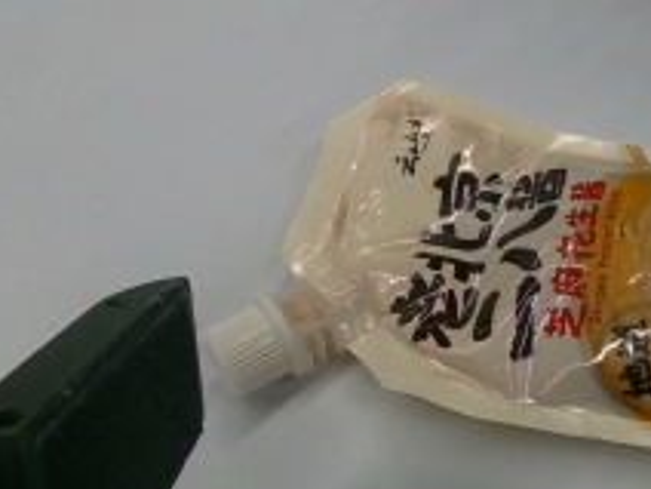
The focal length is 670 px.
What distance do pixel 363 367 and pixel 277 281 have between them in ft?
0.12

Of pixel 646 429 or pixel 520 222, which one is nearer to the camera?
pixel 646 429

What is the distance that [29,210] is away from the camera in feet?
0.69

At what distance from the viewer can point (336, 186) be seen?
0.18 m

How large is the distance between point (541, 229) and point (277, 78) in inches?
4.36

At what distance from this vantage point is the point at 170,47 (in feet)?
0.81

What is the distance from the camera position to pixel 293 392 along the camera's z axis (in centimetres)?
15.8

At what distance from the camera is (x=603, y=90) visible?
0.20 metres

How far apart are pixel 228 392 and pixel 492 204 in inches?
3.20

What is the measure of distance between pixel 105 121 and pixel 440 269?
0.13m

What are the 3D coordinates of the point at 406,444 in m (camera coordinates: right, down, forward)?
(0.018, 0.044, 0.145)

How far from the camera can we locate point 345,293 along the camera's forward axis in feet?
0.53

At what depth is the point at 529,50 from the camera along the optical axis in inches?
8.56

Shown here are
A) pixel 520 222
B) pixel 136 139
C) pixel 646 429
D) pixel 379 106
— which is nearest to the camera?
pixel 646 429

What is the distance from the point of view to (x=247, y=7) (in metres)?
0.26

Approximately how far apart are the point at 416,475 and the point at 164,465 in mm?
74

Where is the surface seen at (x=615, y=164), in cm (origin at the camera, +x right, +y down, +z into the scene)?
(7.7, -2.1, 16.9)

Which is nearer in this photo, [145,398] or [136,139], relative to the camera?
[145,398]

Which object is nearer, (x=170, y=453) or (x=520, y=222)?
(x=170, y=453)

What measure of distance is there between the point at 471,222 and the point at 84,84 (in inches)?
5.77

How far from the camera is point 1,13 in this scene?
27.6 centimetres

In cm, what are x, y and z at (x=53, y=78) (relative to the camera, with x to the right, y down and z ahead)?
(-9.2, -5.7, 24.7)

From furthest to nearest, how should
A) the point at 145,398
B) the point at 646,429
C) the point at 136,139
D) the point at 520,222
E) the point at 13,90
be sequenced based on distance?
the point at 13,90 > the point at 136,139 > the point at 520,222 > the point at 646,429 > the point at 145,398
